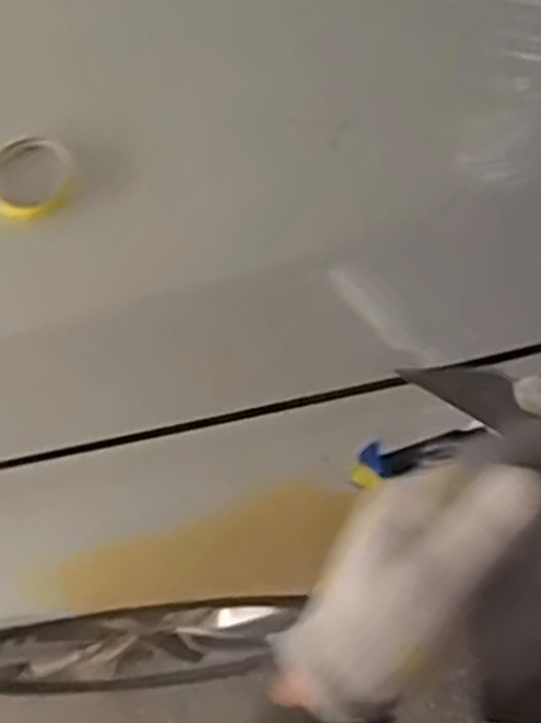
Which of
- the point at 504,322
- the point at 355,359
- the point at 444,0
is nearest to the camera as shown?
the point at 504,322

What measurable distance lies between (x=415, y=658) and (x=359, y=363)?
0.83 metres

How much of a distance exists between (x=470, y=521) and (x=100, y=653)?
107.7 cm

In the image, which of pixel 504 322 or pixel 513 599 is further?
pixel 504 322

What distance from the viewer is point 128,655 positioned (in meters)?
1.33

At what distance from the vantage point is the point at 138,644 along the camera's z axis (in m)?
1.33

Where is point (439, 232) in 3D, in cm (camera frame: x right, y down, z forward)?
(20.0, -15.3, 104.3)

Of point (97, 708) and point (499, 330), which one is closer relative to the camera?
point (499, 330)

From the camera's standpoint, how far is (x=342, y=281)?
1130 mm

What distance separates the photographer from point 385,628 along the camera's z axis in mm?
359

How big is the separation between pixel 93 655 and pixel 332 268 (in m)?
0.66

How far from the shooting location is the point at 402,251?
1.08m

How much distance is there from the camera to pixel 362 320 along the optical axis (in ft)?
3.78

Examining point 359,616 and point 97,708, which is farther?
point 97,708

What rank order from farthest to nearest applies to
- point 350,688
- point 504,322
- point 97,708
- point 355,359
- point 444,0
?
point 444,0
point 97,708
point 355,359
point 504,322
point 350,688

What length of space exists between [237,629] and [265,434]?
507 millimetres

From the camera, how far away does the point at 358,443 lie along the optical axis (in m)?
0.82

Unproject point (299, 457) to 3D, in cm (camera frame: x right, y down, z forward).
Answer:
(2.7, 8.7, 81.9)

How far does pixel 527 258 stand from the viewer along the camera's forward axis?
996 millimetres

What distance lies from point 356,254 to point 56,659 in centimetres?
71.8

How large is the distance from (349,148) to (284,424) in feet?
1.27

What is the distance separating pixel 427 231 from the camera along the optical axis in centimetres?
105.0

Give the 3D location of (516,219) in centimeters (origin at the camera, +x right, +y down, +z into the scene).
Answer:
(27.2, -15.7, 97.4)
